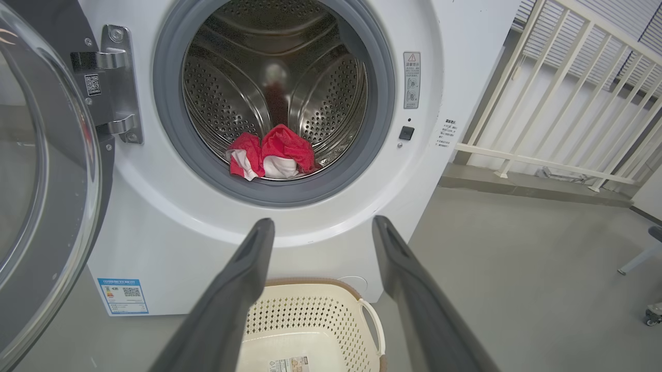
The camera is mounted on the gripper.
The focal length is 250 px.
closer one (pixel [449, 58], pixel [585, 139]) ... Pixel [449, 58]
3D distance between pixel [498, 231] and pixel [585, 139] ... 105.5 centimeters
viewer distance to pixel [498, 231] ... 120.2 centimeters
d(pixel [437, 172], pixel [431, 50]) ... 20.5 centimeters
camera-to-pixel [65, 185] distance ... 19.7 centimeters
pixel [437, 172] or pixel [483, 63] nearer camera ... Pixel [483, 63]
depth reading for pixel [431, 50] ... 35.7 centimeters
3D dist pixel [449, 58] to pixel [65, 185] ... 46.3 centimeters
